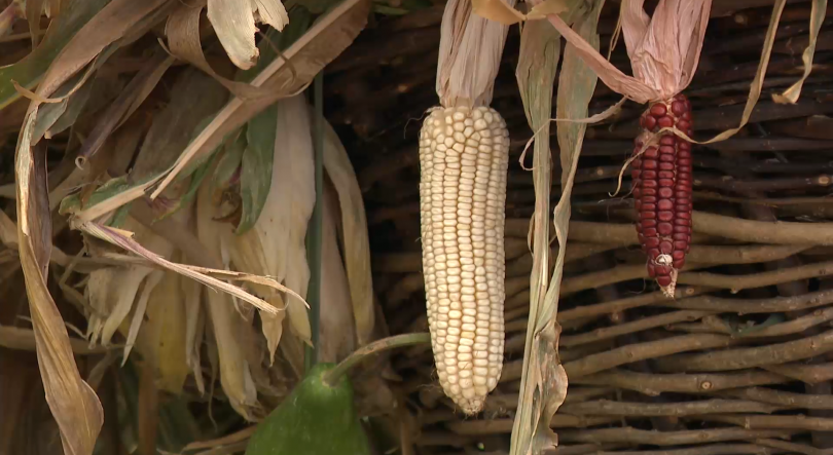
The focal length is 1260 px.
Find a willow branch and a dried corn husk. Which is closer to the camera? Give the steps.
Willow branch: at (679, 380), depth ≈ 81.6 cm
Dried corn husk: at (290, 207), depth ≈ 91.0 cm
Depths: 81.6 < 91.0
Answer: willow branch
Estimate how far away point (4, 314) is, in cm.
103.4
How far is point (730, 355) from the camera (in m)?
0.803
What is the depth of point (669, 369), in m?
0.831
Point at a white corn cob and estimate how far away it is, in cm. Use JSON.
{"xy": [465, 247], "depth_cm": 77.3}
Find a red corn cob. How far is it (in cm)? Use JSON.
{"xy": [664, 189], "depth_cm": 72.4}
